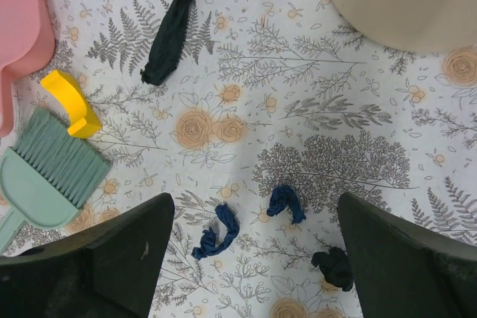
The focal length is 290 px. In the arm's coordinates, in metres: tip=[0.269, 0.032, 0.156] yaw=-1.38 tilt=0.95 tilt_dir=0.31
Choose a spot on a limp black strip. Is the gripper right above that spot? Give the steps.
Limp black strip: pixel (166, 41)
Going straight down, the gripper lands at: (279, 191)
Error right in the image ~ -0.119 m
Error up in the image ~ 0.160 m
Image right, in the arm's axes = (cos(yaw), sin(yaw)) = (cos(-1.38), sin(-1.38)) = (0.190, -0.982)
Image up, in the arm's axes = (-sin(yaw), cos(yaw)) = (0.982, 0.190)
Move = error right * image right + error up * image up = -0.119 * (0.190, -0.982) + 0.160 * (0.982, 0.190) = (0.135, 0.147) m
New position = tip + move = (0.269, 0.032) + (0.135, 0.147) = (0.404, 0.179) m
Length of the move = sqrt(0.135**2 + 0.147**2) = 0.200 m
Lined up (within 0.02 m)? 0.200 >= 0.02, so no
